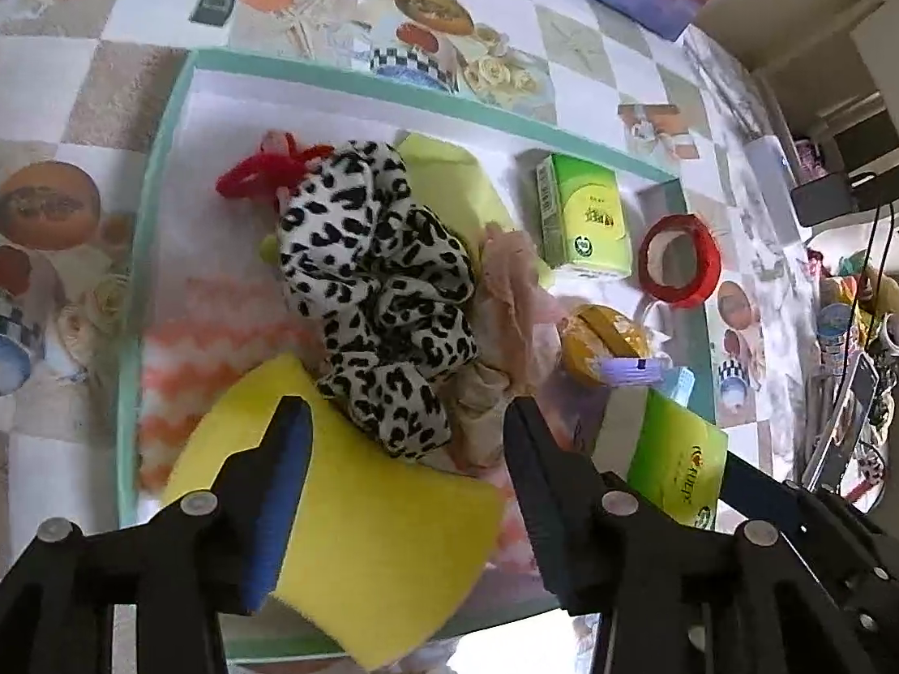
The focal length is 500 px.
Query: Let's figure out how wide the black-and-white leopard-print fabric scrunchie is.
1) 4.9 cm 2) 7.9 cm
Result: 1)
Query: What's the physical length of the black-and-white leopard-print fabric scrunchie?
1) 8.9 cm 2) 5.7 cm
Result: 1)
